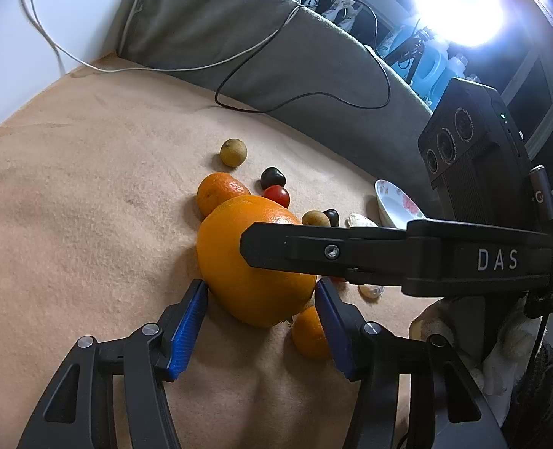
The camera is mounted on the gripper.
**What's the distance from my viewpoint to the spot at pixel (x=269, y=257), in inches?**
3.6 in

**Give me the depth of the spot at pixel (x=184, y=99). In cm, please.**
25.3 cm

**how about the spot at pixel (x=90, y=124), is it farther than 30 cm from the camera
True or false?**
false

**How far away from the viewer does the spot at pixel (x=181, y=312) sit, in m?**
0.086 m

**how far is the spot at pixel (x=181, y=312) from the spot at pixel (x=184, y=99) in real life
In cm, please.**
27.1 cm

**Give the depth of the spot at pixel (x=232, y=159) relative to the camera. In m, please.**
0.209 m

